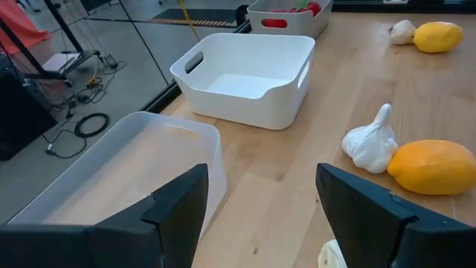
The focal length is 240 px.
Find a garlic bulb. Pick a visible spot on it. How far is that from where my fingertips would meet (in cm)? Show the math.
Where the fingertips would meet: at (262, 178), depth ≈ 11.0 cm
Garlic bulb: at (369, 144), depth ≈ 25.9 cm
Ahead = object depth - fingertip depth = 25.9 - 11.0 = 14.9 cm
Right of the fingertips ≈ 13.0 cm
Down from the fingertips ≈ -1.1 cm
Distance = sqrt(ahead^2 + right^2 + down^2) = sqrt(14.9^2 + 13.0^2 + (-1.1)^2) = 19.8 cm
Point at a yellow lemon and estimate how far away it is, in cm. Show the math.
Position in the image: (432, 167)
Edge pixels: (431, 140), (431, 194)
Size in the image = 194 - 140 = 54 px
Actual size ≈ 5.3 cm
Depth = focal length * actual size / size in the image = 240 * 5.3 / 54 = 23.6 cm
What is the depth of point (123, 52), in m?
2.881
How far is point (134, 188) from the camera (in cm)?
31.7
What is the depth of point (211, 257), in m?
0.238
